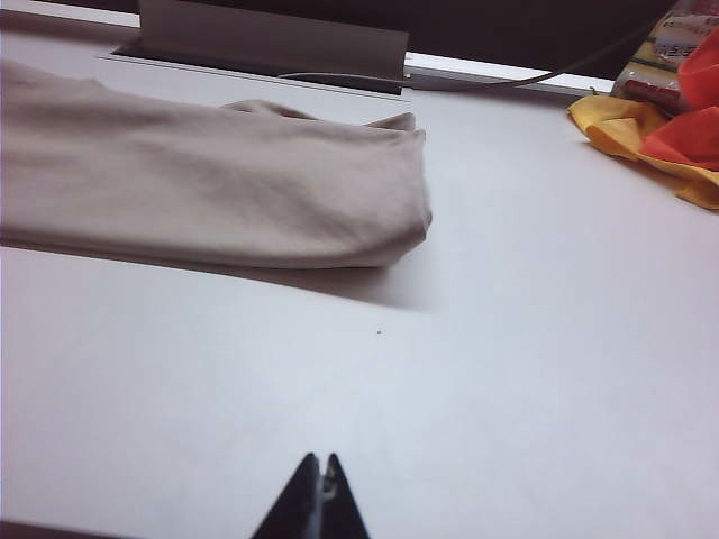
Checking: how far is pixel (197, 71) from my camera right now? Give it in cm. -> 64.2 centimetres
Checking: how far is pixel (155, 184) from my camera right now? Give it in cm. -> 38.9 centimetres
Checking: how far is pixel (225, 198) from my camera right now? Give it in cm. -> 37.3 centimetres
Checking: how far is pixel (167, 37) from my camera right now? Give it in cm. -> 71.0 centimetres
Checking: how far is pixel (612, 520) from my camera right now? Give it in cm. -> 22.6 centimetres
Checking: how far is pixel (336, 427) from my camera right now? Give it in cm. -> 24.8 centimetres
